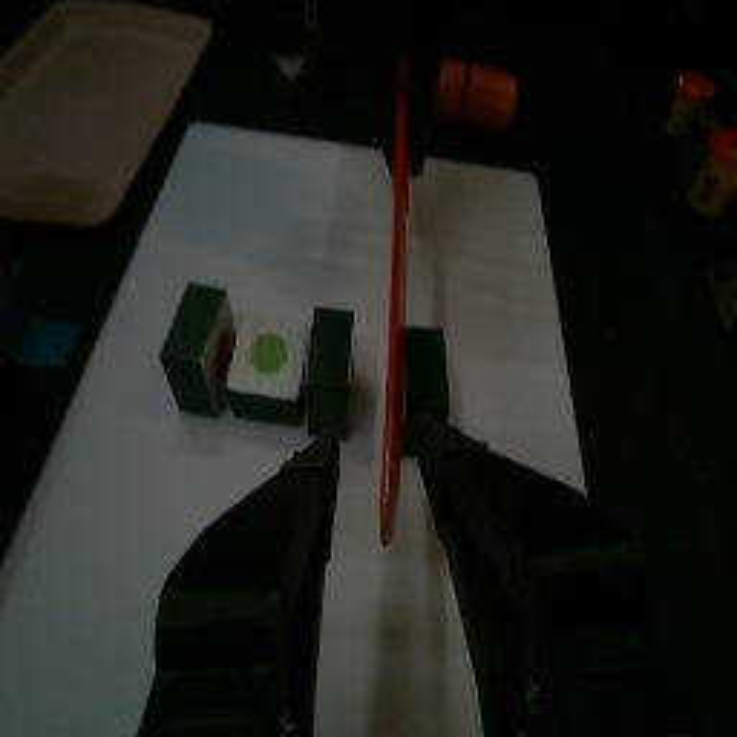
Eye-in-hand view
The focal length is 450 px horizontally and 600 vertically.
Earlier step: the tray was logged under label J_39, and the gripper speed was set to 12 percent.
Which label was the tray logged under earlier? The tray was logged under label J_39.
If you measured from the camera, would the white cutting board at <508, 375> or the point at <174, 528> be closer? point at <174, 528>
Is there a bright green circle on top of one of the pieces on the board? Yes, one of the pieces has a green circle on its white top.
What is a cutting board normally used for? A cutting board is normally used as a surface for chopping and slicing food.
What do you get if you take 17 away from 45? 28
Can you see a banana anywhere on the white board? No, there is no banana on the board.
